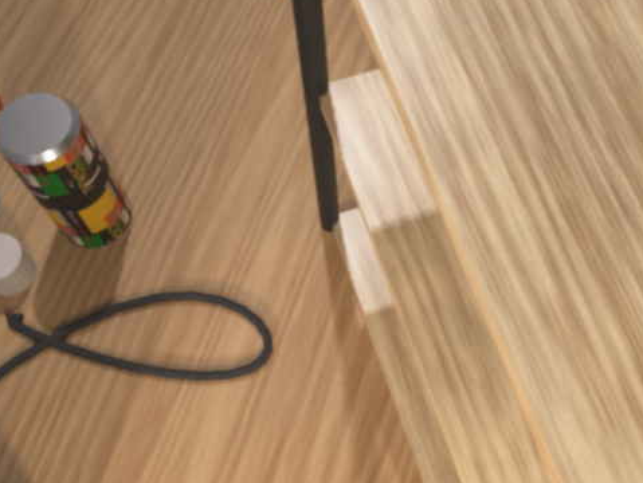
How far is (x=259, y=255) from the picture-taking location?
648 mm

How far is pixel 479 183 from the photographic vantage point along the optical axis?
270mm

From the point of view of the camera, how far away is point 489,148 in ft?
0.904

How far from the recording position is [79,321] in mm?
628

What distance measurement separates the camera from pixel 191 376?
0.607 metres

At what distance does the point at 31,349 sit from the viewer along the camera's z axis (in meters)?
0.621

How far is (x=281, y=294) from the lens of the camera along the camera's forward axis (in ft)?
2.082

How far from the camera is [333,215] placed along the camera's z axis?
629 millimetres

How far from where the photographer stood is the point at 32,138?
542 millimetres
